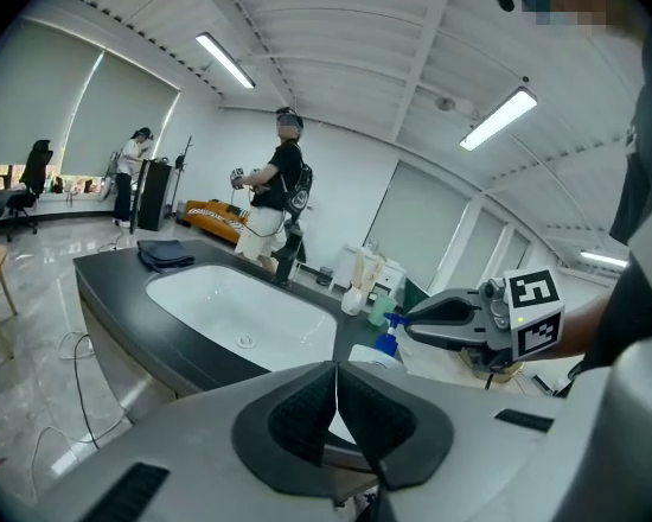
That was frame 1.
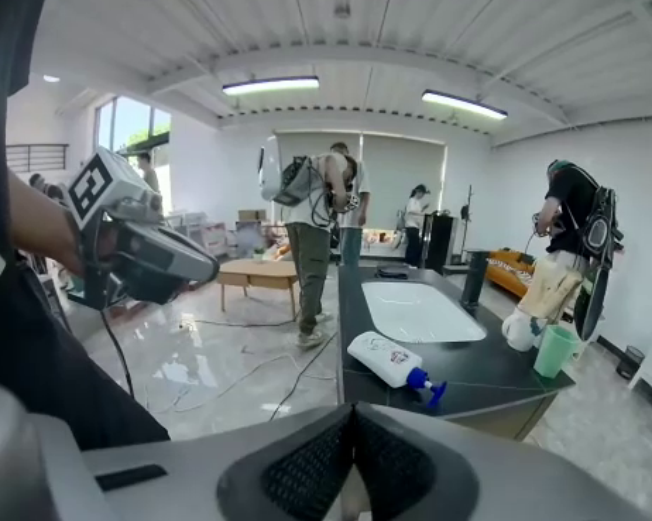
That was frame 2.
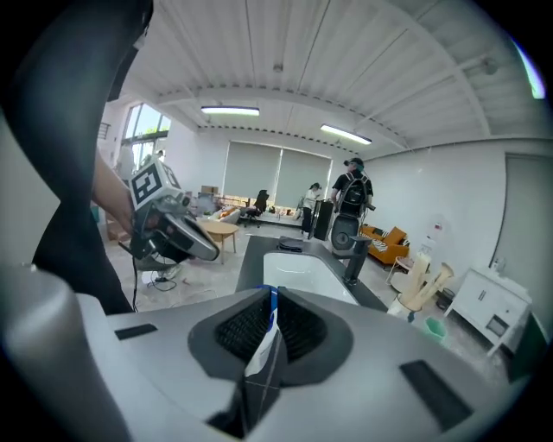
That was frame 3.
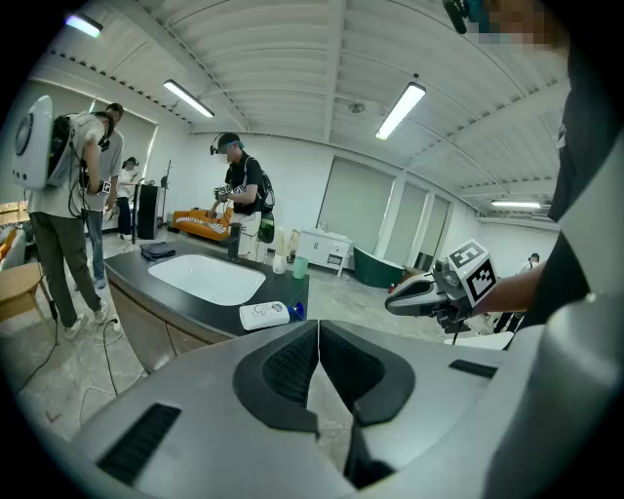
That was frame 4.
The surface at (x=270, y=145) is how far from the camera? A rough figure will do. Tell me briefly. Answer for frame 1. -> 318cm, roughly.
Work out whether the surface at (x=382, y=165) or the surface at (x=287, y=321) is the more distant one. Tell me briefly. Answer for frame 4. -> The surface at (x=382, y=165) is deeper.
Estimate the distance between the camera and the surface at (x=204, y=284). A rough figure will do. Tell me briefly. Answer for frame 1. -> I'd say 47cm.
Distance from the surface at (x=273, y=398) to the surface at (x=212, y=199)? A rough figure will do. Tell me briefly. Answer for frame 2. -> roughly 420cm
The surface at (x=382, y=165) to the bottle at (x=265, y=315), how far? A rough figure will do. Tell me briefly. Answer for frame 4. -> 392cm
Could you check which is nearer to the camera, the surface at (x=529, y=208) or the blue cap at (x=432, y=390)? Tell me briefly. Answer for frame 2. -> That's the blue cap at (x=432, y=390).
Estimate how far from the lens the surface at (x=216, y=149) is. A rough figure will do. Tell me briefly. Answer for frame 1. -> Maybe 328cm.
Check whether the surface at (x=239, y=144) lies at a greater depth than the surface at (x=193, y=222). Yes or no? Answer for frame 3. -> yes
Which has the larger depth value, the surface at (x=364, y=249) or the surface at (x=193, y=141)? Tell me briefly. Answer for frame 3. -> It's the surface at (x=193, y=141).
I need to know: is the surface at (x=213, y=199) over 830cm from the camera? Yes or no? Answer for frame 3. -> no
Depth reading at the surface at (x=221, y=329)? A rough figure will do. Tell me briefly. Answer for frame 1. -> Depth: 45cm.
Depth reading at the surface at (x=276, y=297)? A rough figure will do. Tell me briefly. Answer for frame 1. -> Depth: 53cm.
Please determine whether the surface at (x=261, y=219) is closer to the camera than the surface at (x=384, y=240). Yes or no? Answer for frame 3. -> no
